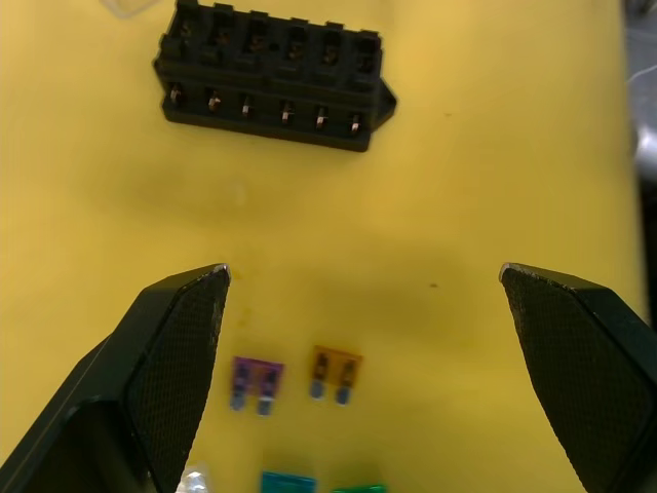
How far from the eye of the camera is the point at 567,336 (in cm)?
7.6

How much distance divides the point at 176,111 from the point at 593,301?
15.2 cm

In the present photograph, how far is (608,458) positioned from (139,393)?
0.076m

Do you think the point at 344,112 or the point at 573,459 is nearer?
the point at 573,459

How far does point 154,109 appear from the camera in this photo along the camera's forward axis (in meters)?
0.171

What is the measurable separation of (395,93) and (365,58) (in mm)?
31

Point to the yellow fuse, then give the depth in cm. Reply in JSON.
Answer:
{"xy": [337, 374], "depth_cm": 13.8}

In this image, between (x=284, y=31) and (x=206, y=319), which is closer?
(x=206, y=319)

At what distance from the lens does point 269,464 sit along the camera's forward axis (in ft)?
0.419

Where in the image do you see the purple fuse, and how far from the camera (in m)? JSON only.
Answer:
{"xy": [254, 378], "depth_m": 0.135}

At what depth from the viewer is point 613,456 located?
0.064m

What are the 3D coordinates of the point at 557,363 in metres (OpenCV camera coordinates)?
(0.046, 0.024, 0.080)

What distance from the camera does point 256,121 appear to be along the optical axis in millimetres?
161

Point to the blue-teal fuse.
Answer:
(286, 483)

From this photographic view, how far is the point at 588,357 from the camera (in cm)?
7.0

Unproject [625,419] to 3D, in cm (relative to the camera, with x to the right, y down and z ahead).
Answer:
(4.6, 2.7, 6.1)

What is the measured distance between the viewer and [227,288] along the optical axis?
0.335 ft

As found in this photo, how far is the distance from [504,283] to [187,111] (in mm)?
132

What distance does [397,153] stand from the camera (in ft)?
0.566
